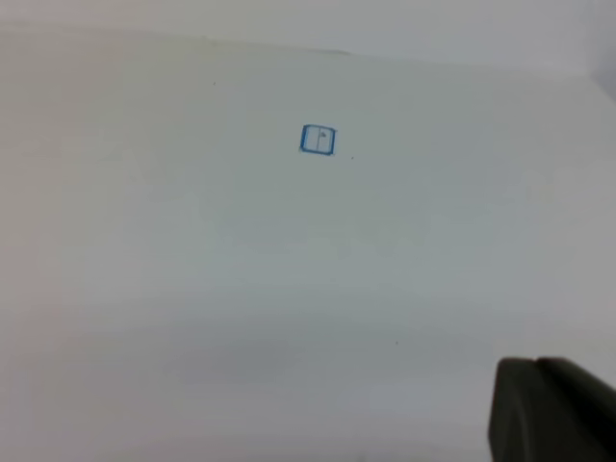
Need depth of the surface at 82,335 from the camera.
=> Close to 30.2 centimeters.
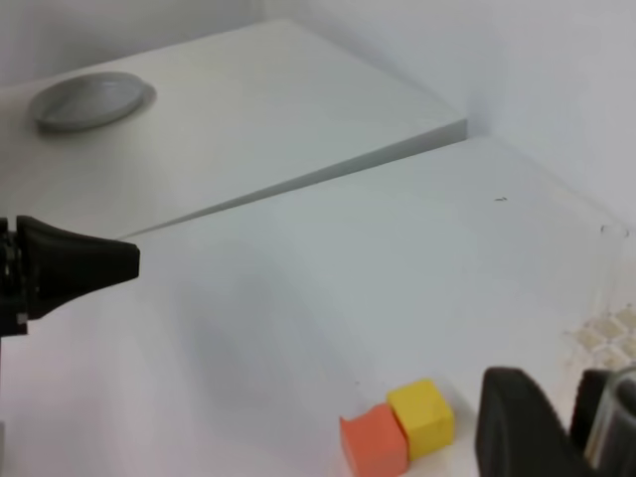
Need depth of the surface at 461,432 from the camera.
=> Close to 44.6 centimeters.
